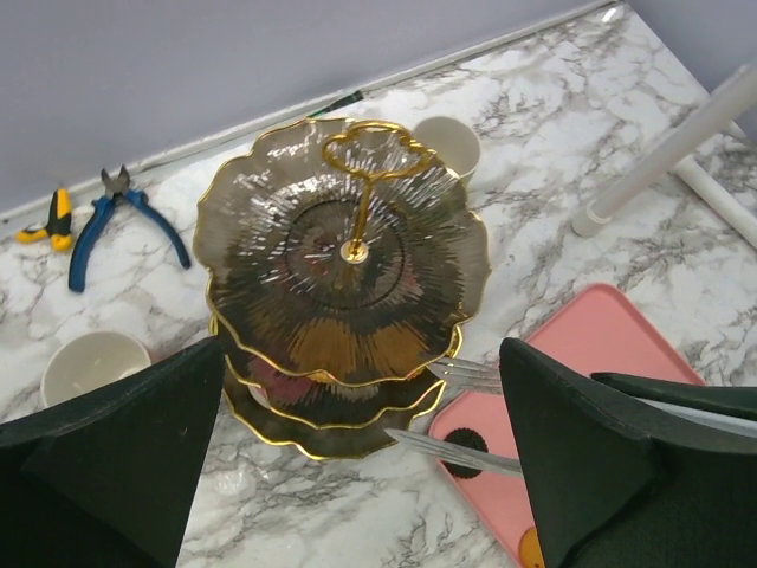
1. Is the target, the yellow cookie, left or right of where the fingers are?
right
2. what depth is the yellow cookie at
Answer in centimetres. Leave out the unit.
45.4
